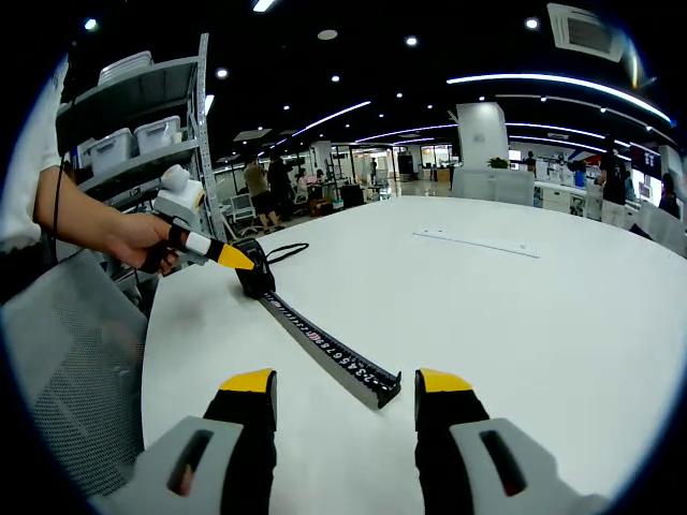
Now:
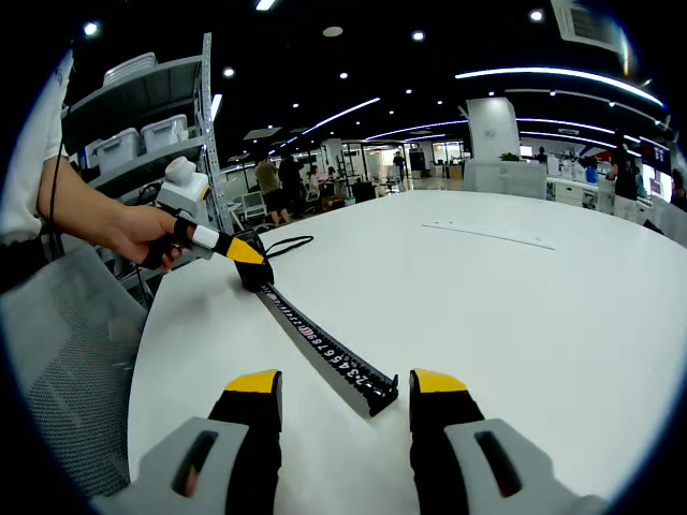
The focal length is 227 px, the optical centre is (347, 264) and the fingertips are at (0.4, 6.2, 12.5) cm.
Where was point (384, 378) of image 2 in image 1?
[389, 375]
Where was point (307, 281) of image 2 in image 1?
[308, 288]
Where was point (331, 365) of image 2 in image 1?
[340, 366]
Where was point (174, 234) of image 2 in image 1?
[169, 240]
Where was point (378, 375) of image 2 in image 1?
[383, 373]
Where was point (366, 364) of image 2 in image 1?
[372, 364]
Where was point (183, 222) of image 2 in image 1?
[177, 229]
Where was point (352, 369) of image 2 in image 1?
[360, 369]
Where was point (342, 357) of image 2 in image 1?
[350, 359]
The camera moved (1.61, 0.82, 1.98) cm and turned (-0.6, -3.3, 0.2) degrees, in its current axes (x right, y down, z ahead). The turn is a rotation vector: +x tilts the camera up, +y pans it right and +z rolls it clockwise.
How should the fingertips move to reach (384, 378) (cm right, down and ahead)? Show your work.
Match in image 1: (389, 375)
Lens distortion: small
With the camera's turn undone = (389, 375) rotated by (0.6, 3.3, -0.2) degrees = (403, 373)
Parallax in x = 403 - 384 = 19 px
Pixels from centre = 403 - 347 = 56 px
Depth = (focal length × move right - pixels from centre × move ahead) / parallax = (227 × 1.61 - 56 × 1.98) / 19 = (365.47 - 110.88) / 19 = 254.59 / 19 = 13.4 cm
Right of the camera ≈ 2.5 cm
Down from the camera ≈ 7.4 cm
From the fingertips = (right, down, depth) - fingertips = (2.5, 7.4, 13.4) - (0.4, 6.2, 12.5) = (2.1, 1.2, 0.9) cm
If I closed now, would that point be between the fingertips? maybe
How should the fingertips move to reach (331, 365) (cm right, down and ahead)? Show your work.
Match in image 1: (340, 366)
Lens distortion: small
With the camera's turn undone = (340, 366) rotated by (0.6, 3.3, -0.2) degrees = (353, 363)
Parallax in x = 353 - 331 = 22 px
Pixels from centre = 353 - 347 = 6 px
Depth = (focal length × move right - pixels from centre × move ahead) / parallax = (227 × 1.61 - 6 × 1.98) / 22 = (365.47 - 11.88) / 22 = 353.59 / 22 = 16.1 cm
Right of the camera ≈ -1.2 cm
Down from the camera ≈ 7.6 cm
From the fingertips = (right, down, depth) - fingertips = (-1.2, 7.6, 16.1) - (0.4, 6.2, 12.5) = (-1.6, 1.4, 3.6) cm
If I closed now, would that point be between the fingertips? no
